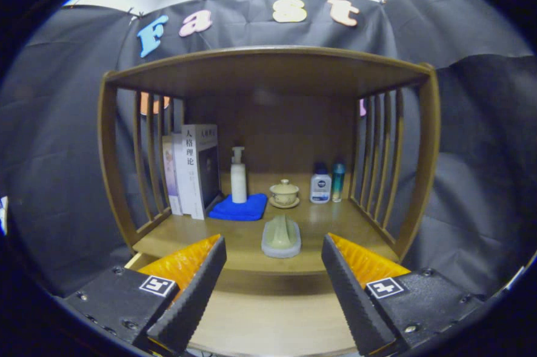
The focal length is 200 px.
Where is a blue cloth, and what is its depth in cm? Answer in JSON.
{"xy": [232, 211], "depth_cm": 49.3}
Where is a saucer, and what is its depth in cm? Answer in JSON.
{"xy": [283, 206], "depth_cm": 54.8}
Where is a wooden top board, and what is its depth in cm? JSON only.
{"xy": [296, 70], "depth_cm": 29.9}
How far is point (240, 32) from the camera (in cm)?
80.4
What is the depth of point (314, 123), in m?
0.575
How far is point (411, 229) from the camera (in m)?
0.271
